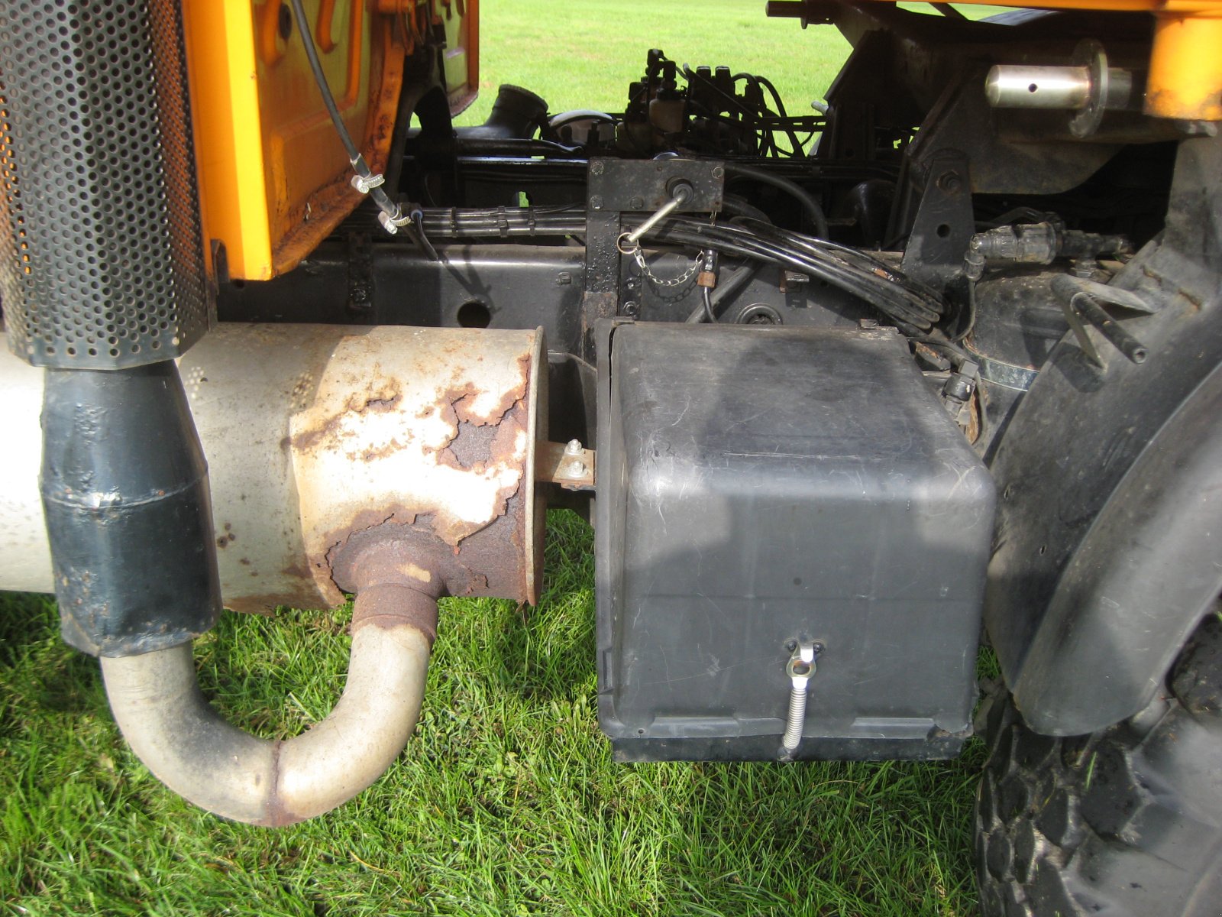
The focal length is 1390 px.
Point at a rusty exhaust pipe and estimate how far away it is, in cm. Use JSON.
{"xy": [299, 758], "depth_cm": 155.7}
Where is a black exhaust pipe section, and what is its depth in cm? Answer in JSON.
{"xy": [127, 511], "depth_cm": 140.5}
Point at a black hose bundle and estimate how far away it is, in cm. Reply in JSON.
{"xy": [724, 240], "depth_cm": 192.3}
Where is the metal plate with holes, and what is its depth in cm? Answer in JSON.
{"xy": [654, 183], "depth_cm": 191.4}
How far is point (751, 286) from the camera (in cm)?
197.7
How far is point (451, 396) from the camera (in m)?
1.703
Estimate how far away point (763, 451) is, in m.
1.467
